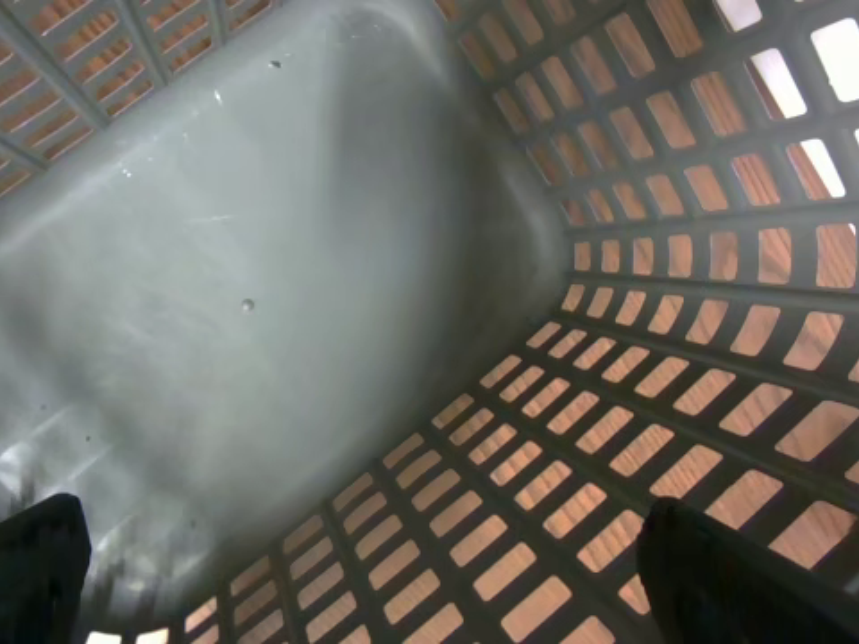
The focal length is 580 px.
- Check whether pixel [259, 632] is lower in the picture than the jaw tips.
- yes
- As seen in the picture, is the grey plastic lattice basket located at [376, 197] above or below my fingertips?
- above
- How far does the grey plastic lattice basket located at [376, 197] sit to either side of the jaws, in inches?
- right: 0.4 in
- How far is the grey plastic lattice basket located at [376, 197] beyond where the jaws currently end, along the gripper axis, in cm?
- 26.1 cm
